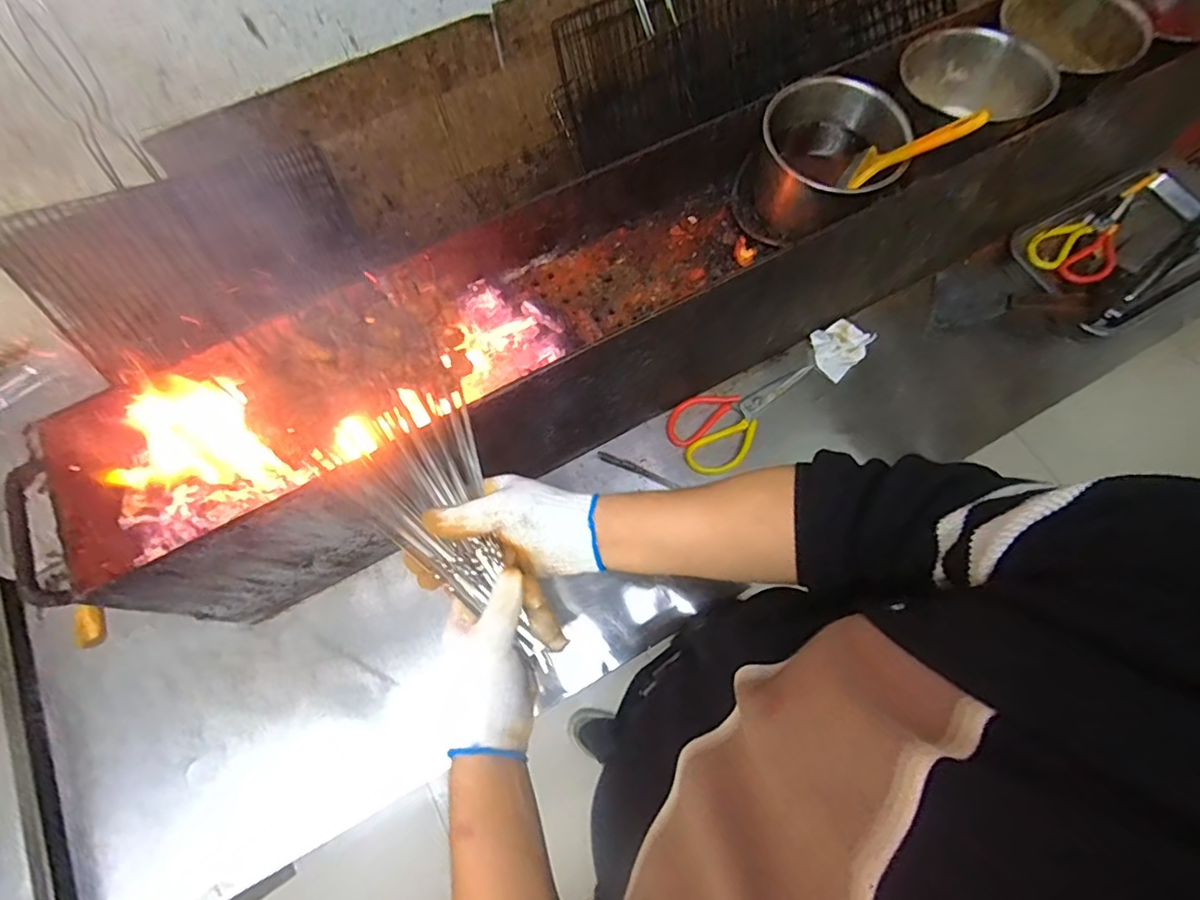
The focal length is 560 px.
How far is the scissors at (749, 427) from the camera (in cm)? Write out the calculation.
Edges: (670, 413), (810, 372)
Actual size parallel to the image plane ≈ 20.2 cm
Size in the image = √((810 − 670)² + (413 − 372)²) = 146 px
Distance = focal length × actual size ÷ size in the image = 560 × 20.2 ÷ 146 = 77.5 cm
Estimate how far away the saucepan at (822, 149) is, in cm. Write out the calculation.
Edges: (742, 165), (908, 165)
Actual size parallel to the image plane ≈ 18.5 cm
Size in the image = 908 − 742 = 166 px
Distance = focal length × actual size ÷ size in the image = 560 × 18.5 ÷ 166 = 62.4 cm
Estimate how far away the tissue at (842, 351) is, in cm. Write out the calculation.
Edges: (828, 379), (874, 334)
Actual size parallel to the image plane ≈ 9.2 cm
Size in the image = √((874 − 828)² + (379 − 334)²) = 64 px
Distance = focal length × actual size ÷ size in the image = 560 × 9.2 ÷ 64 = 80.5 cm
